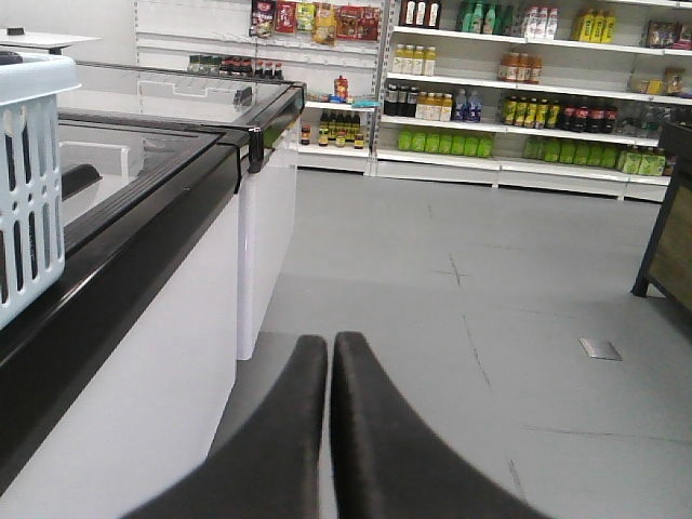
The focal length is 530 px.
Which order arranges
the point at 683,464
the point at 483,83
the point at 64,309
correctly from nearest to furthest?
the point at 64,309 → the point at 683,464 → the point at 483,83

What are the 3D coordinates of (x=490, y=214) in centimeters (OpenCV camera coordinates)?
(97.9, -13.2, 333.5)

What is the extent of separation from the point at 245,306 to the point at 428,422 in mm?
734

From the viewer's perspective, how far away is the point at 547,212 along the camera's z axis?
348.1 cm

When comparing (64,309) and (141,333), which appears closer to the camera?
(64,309)

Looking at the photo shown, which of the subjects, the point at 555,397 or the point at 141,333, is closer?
the point at 141,333

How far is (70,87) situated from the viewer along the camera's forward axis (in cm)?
33.0

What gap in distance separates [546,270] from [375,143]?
1.85 metres

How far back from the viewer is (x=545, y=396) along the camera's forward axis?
1.69 meters

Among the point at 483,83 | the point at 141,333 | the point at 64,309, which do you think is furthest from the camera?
the point at 483,83

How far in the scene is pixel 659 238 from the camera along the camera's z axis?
228.9cm

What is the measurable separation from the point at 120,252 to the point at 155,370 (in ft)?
0.66

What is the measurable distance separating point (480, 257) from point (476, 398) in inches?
44.89

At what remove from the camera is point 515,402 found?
5.406 feet

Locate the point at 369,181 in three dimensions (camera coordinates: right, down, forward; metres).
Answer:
(0.258, -0.392, 3.822)

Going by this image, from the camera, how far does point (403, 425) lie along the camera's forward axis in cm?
8.1

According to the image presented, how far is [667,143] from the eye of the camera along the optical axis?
2.17 metres

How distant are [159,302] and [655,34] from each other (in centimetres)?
418.0

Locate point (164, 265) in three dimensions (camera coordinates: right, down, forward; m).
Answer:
(-0.176, 0.031, 0.563)

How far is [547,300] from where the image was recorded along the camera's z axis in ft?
7.57

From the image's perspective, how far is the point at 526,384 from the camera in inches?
68.35

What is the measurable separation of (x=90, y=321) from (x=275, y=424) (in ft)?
1.20

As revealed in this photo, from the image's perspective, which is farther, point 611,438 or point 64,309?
point 611,438
